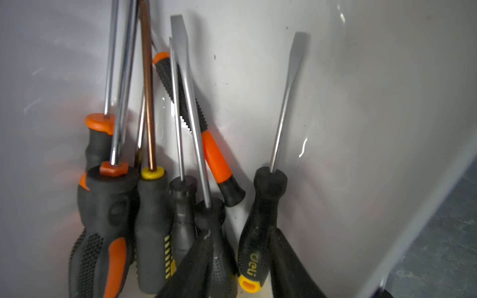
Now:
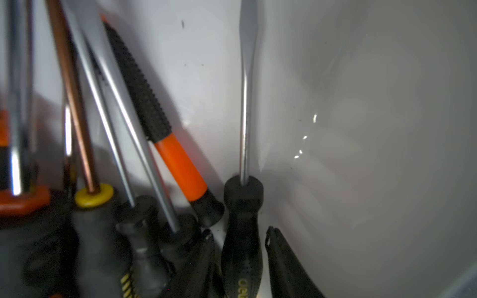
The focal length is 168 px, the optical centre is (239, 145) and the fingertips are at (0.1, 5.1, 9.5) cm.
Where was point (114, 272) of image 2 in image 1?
[161, 230]
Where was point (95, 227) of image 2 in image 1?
[152, 194]
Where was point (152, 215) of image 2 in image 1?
[192, 191]
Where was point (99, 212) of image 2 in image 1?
[156, 183]
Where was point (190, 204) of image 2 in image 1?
[219, 186]
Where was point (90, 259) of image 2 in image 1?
[146, 217]
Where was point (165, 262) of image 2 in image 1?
[195, 230]
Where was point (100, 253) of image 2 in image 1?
[153, 214]
